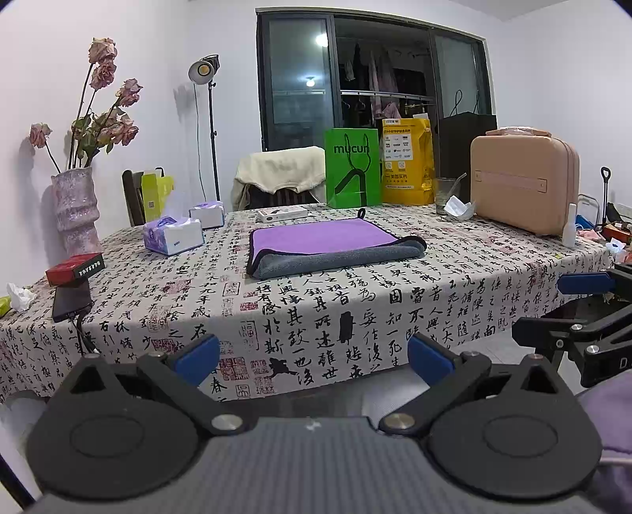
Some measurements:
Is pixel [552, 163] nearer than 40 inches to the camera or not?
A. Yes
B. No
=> A
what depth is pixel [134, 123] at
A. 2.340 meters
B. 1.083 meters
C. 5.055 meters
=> B
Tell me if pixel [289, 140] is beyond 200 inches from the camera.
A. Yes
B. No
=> B
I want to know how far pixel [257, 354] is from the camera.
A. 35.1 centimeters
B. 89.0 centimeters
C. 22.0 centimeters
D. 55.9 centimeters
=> A
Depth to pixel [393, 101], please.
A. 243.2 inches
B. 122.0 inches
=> B
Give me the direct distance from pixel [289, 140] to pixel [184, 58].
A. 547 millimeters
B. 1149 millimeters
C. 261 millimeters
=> B
